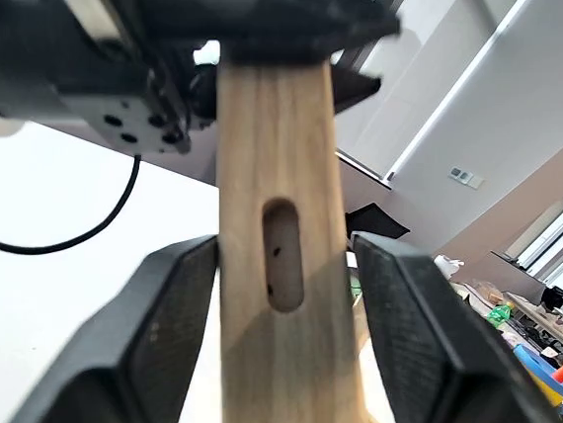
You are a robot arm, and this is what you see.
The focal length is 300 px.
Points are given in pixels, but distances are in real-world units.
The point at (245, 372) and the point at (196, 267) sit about 35 millimeters from each other.
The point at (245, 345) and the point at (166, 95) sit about 100 millimeters from each other.
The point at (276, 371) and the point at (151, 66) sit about 117 millimeters from each other.
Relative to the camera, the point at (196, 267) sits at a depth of 77 millimeters.
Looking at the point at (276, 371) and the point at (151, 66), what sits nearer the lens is the point at (276, 371).
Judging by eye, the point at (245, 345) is 86 millimeters from the camera.
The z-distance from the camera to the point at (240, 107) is 110 millimeters.
